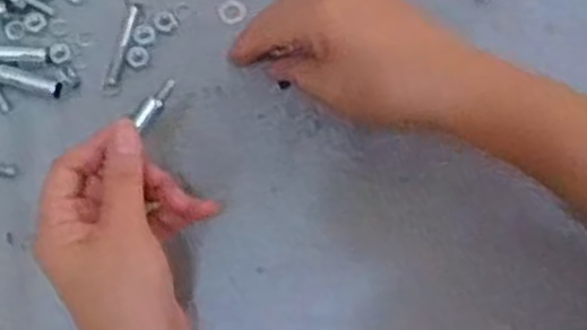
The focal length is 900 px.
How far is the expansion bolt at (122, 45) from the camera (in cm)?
53.2
